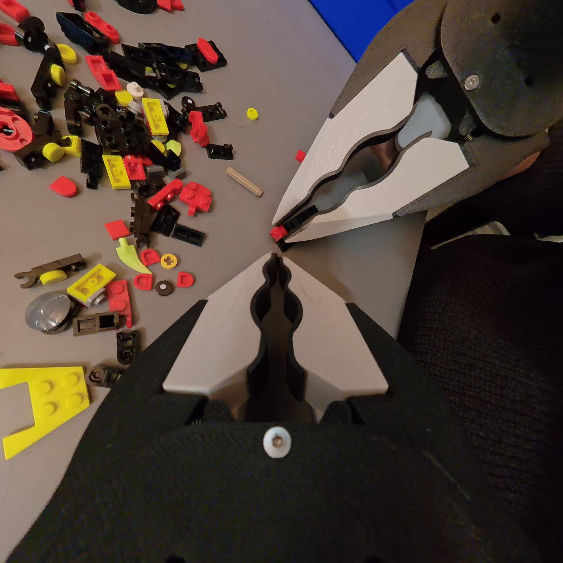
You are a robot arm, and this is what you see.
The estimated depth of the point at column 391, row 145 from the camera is 0.169 meters.
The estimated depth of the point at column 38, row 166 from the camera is 0.104 meters.
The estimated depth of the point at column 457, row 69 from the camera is 0.106 meters.
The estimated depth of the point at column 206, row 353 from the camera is 0.074 meters.
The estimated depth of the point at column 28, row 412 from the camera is 0.088 meters.
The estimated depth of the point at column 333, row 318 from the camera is 0.088 meters.
